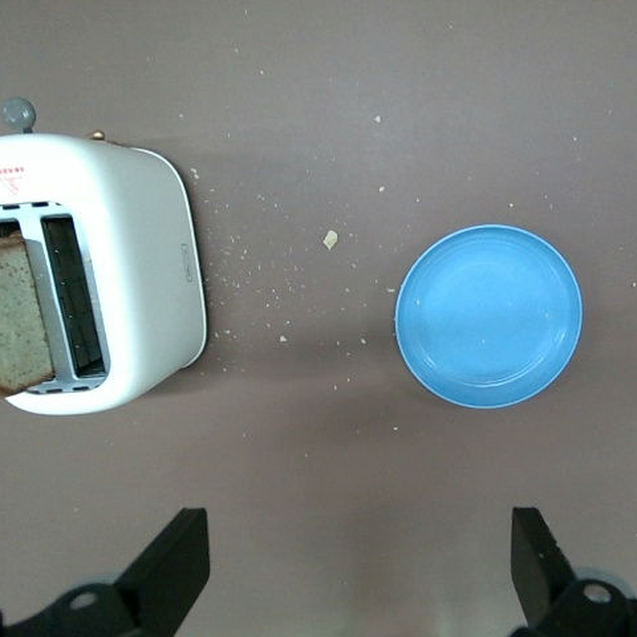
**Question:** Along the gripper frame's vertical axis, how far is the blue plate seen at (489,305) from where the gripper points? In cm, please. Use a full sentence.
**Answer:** The up/down offset of the blue plate seen at (489,305) from the tool axis, in gripper coordinates, is 4.7 cm up.

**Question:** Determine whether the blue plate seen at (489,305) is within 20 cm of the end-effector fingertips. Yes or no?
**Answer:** No

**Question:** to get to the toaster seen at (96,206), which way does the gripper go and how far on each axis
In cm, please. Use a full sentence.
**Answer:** Relative to the jaws and in their own frame, the toaster is 21.6 cm to the left, 13.1 cm up and 23.4 cm forward.

